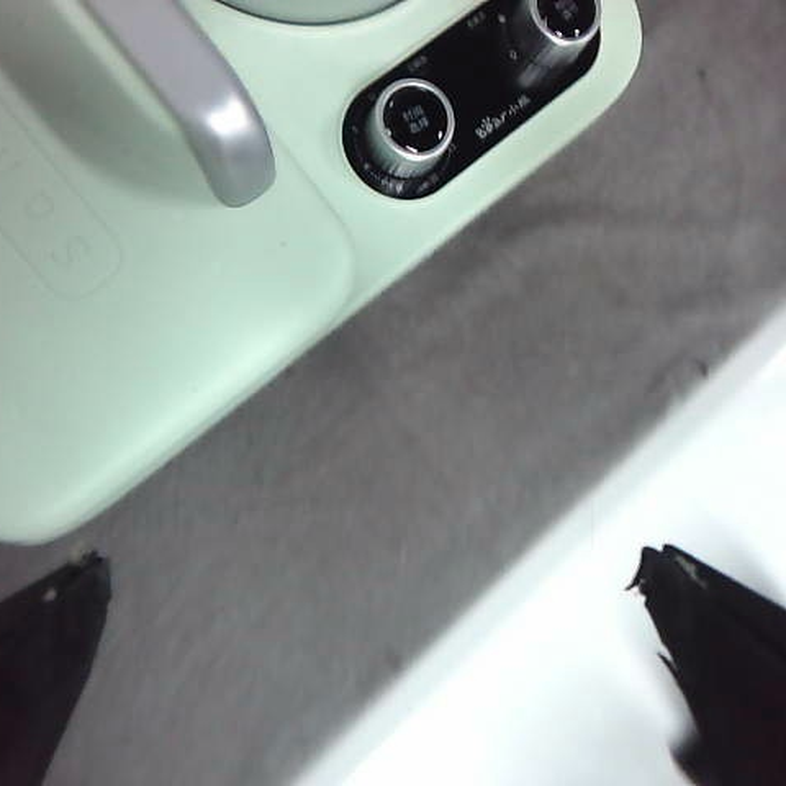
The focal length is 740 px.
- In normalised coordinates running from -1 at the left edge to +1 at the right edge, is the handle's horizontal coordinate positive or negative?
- negative
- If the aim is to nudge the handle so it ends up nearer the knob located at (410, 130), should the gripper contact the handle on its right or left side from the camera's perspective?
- left
